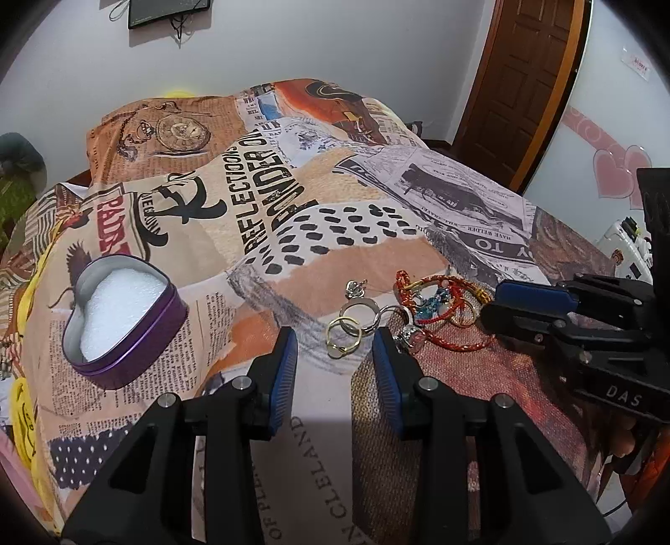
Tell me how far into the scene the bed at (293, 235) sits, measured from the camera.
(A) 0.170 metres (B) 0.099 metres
(A) 0.170 metres
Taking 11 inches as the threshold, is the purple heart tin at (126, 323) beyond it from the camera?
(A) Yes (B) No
(B) No
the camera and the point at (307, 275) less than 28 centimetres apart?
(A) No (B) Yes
(B) Yes
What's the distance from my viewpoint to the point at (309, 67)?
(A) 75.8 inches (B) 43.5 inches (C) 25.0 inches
(B) 43.5 inches
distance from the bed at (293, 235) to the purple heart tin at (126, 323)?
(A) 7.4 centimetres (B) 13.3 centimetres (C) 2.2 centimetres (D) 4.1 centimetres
(B) 13.3 centimetres
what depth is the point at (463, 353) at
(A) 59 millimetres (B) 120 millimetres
(B) 120 millimetres
